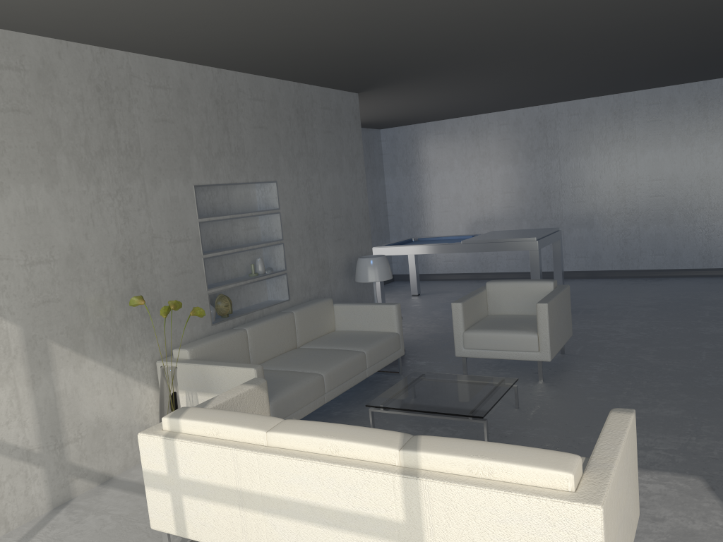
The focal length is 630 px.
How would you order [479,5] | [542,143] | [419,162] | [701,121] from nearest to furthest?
[479,5] → [701,121] → [542,143] → [419,162]

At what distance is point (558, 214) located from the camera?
8.98 m

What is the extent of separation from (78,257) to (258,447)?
5.90ft

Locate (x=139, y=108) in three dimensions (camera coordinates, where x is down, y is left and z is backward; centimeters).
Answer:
(-101, 138, -389)

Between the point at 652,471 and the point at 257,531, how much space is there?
78.7 inches

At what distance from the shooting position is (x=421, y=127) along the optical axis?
9803mm

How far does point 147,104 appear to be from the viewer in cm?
395

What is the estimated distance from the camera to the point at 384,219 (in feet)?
33.5

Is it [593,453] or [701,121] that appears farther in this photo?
[701,121]

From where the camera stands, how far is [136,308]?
12.6 feet

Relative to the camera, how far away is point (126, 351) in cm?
378

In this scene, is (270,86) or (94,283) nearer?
(94,283)

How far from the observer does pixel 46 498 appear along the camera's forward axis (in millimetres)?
3311

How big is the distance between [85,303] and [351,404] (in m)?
1.96

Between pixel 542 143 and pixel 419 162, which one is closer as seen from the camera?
pixel 542 143

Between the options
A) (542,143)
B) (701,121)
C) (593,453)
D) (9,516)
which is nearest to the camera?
(593,453)

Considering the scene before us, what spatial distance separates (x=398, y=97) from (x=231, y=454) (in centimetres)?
515

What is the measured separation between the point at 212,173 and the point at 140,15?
1.43 meters

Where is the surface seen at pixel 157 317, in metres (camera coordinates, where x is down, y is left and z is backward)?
(0.30, 1.30, -3.99)

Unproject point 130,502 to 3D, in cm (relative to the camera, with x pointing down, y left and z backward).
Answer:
(123, 123, -333)

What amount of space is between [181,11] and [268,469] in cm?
227

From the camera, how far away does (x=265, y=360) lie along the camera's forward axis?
14.9 ft

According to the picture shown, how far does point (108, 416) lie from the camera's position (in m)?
3.65
